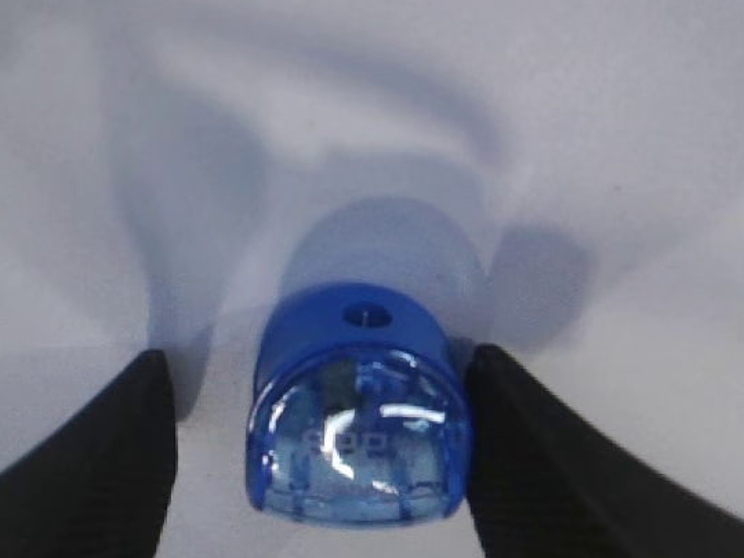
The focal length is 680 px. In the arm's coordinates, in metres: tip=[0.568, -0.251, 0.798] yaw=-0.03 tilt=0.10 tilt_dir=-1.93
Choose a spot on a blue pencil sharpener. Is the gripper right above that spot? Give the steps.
Blue pencil sharpener: at (359, 427)
Spot straight below the gripper: (314, 367)
Error right in the picture ≈ 0.007 m
Error up in the picture ≈ 0.001 m
Picture right, in the arm's axes = (cos(yaw), sin(yaw)) = (cos(-0.03), sin(-0.03)) = (1.000, -0.030)
Picture up, in the arm's axes = (-sin(yaw), cos(yaw)) = (0.030, 1.000)
Move = error right · picture right + error up · picture up = 0.007 · (1.000, -0.030) + 0.001 · (0.030, 1.000) = (0.007, 0.001) m
New position = tip + move = (0.568, -0.251) + (0.007, 0.001) = (0.575, -0.250) m
Length of the move = √(0.007² + 0.001²) = 0.007 m
Lined up (within 0.02 m)? 0.007 < 0.02, so yes
